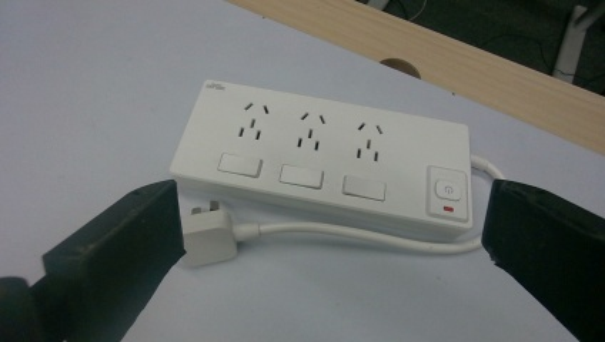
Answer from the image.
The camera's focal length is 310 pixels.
Question: If the power strip had been mistakenly moved to exactly where the switch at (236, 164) is, which way would it need to go back in the image, right or left?
Answer: right

Question: Suppose a calibration error shifted a marker from the switch to the power strip. In which direction is the shift, left or right?
Answer: right

